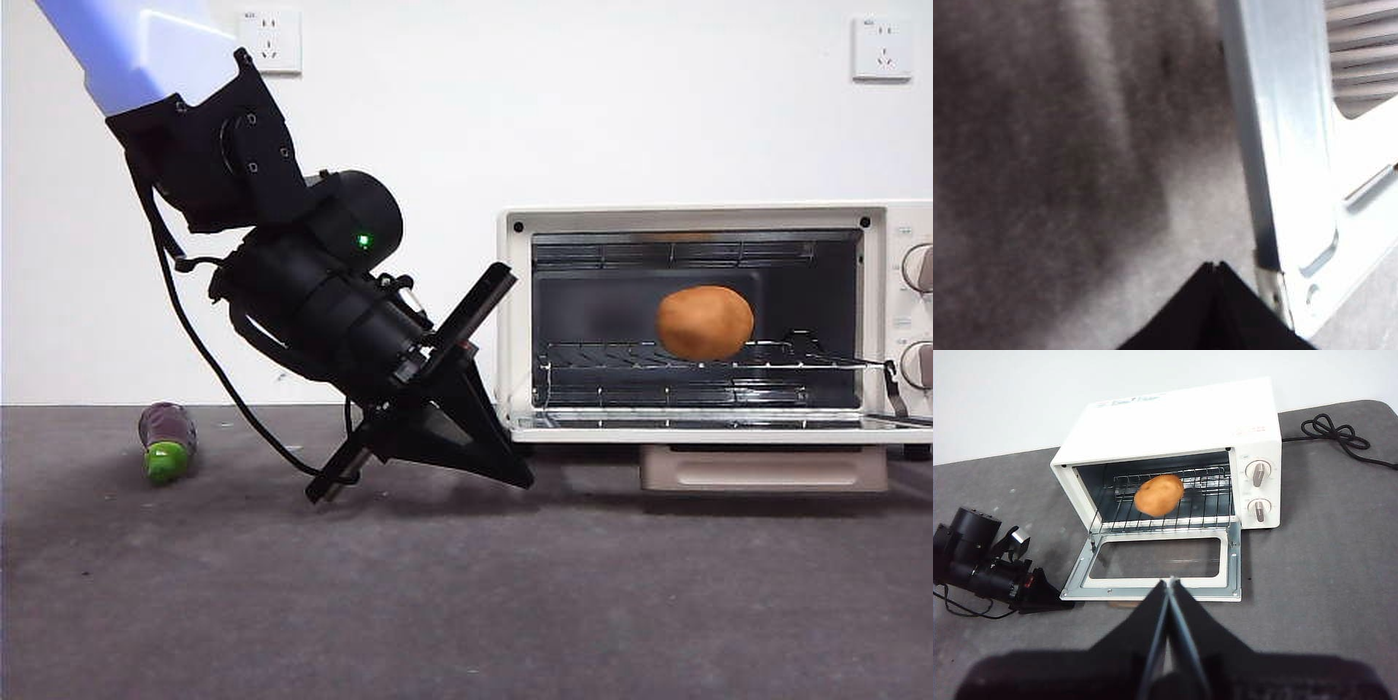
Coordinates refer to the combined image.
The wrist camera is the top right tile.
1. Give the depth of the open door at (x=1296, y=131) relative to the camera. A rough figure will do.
9 centimetres
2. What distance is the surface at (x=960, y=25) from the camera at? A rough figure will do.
10 centimetres
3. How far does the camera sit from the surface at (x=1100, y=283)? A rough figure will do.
13 centimetres
